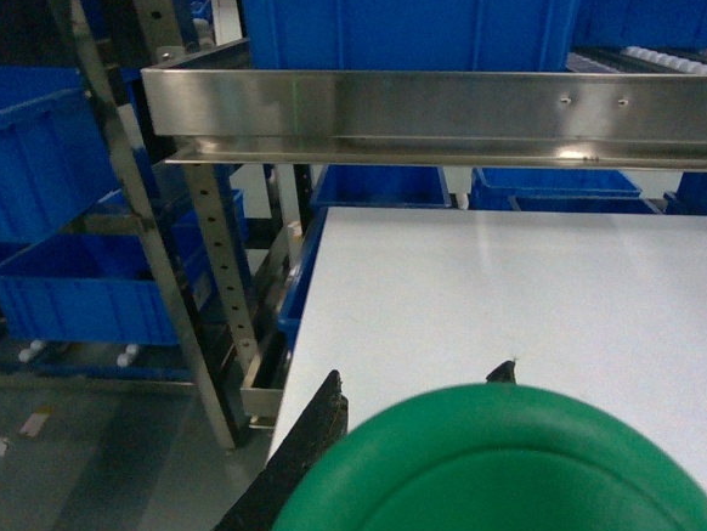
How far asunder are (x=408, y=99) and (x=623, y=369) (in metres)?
0.33

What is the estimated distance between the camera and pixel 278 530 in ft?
0.20

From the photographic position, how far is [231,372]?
127.1 centimetres

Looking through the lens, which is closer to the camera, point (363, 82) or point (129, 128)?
point (363, 82)

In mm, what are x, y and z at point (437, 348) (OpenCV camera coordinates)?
(76, 75, 437)

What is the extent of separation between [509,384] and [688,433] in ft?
1.26

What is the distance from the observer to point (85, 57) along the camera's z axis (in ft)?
2.05

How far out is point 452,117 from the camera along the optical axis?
51.1 cm

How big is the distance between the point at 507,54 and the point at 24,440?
1.35 metres

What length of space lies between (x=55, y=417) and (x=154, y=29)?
1053 mm

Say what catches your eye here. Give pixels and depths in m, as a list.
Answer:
- white table (524, 278): 0.507 m

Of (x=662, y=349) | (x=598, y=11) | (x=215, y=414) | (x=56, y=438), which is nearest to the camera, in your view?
(x=662, y=349)

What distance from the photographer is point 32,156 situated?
647 mm

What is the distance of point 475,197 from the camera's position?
4.389 feet

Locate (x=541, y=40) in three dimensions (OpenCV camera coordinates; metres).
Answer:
(0.185, -0.222, 0.481)

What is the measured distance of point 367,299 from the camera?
492 mm

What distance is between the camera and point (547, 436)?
0.217 feet

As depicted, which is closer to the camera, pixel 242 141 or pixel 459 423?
pixel 459 423
